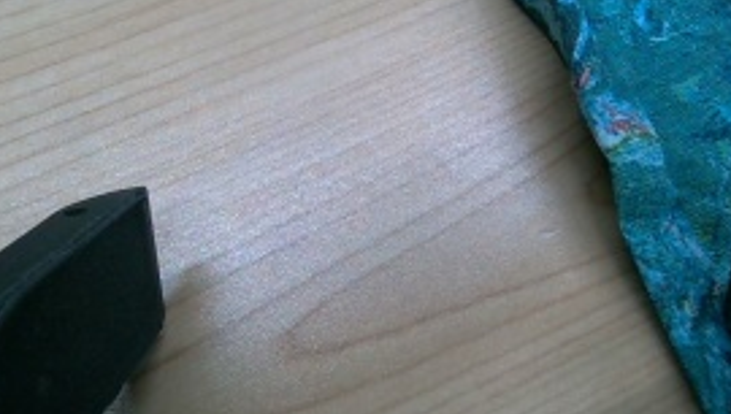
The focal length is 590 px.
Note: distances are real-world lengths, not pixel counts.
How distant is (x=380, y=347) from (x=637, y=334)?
1.66 inches

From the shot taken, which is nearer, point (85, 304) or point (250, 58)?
point (85, 304)

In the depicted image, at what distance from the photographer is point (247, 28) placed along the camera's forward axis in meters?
0.12

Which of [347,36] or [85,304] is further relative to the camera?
[347,36]

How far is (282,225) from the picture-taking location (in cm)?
10.4

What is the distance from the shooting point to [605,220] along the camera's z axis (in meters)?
0.10

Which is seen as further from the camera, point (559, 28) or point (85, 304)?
point (559, 28)

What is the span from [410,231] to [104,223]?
0.05 m

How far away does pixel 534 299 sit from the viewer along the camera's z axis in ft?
0.32

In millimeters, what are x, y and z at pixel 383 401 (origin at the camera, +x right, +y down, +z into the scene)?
(3, 30, 92)

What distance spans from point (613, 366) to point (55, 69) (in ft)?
0.39

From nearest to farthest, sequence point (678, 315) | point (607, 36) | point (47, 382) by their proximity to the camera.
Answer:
point (47, 382) → point (678, 315) → point (607, 36)

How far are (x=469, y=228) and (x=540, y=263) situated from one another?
0.01 metres

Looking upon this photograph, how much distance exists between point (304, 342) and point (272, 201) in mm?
26

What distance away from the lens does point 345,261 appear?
102 mm

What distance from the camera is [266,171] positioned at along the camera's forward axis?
0.11 metres

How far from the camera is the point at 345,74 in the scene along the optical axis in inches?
4.62

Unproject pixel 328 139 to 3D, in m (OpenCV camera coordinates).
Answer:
(-0.007, -0.013, 0.111)

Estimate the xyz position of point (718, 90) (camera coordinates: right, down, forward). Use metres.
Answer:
(0.069, -0.023, 0.112)

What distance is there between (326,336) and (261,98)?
0.05m

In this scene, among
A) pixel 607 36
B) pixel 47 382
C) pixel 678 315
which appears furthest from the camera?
pixel 607 36

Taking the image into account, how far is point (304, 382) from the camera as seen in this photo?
0.09m

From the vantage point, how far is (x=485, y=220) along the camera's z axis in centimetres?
10.4
